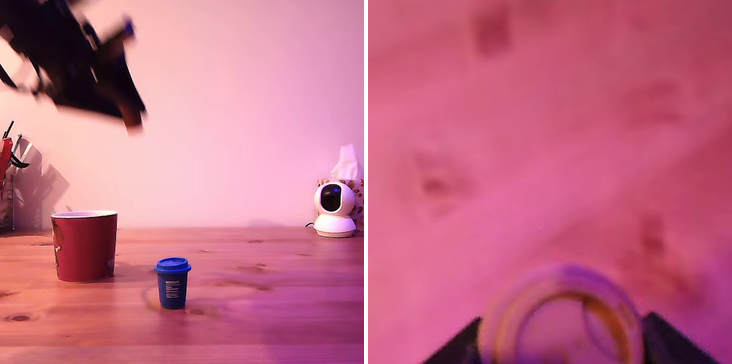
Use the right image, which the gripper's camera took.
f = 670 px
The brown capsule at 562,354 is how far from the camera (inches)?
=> 4.3 inches
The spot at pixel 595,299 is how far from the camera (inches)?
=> 4.5 inches
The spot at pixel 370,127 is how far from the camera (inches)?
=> 16.0 inches
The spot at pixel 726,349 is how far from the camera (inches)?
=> 13.7 inches
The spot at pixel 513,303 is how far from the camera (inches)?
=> 4.5 inches
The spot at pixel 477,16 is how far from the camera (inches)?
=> 19.3 inches
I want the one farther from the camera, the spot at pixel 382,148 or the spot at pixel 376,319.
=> the spot at pixel 382,148
